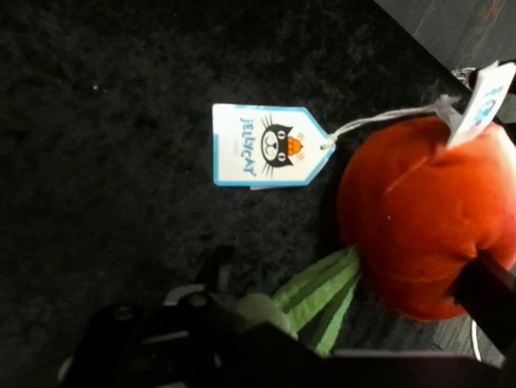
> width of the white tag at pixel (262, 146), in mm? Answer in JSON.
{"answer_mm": 35}
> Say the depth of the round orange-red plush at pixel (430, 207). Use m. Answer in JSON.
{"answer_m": 0.149}
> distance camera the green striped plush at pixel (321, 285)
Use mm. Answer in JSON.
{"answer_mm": 179}
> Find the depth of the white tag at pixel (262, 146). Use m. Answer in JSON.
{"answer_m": 0.176}
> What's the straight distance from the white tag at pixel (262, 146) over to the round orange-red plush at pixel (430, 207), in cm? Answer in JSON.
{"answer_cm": 7.2}
